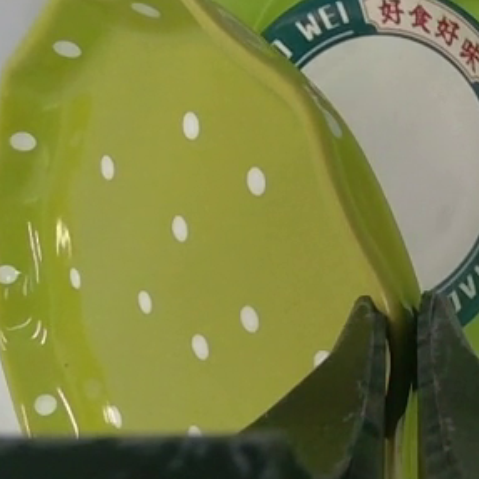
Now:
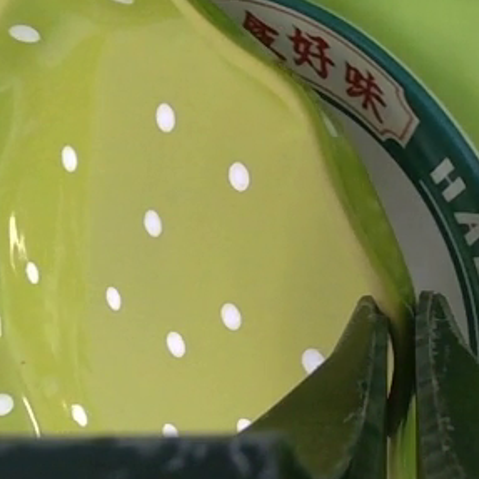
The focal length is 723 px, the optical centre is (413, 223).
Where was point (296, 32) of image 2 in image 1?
[443, 18]
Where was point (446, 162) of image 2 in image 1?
out of view
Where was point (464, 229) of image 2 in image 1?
out of view
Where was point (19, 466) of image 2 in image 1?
on the gripper
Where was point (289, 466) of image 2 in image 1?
on the gripper
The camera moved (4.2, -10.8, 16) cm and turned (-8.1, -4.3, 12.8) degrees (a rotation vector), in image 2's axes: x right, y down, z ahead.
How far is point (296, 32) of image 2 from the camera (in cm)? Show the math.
In image 1: (443, 18)
Lens distortion: small
Corrected for the turn = (443, 18) rotated by (8.1, 4.3, -12.8) degrees = (440, -106)
Parallax in x = 440 - 296 = 144 px
Pixels from centre = 440 - 413 = 27 px
Depth = (focal length * move right - pixels from centre * move ahead) / parallax = (723 * 4.2 - 27 * 16) / 144 = (3036.6 - 432) / 144 = 2604.6 / 144 = 18.1 cm
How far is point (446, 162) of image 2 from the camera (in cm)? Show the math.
In image 1: out of view, so can't triangulate
Depth by eye ~ 17.2 cm
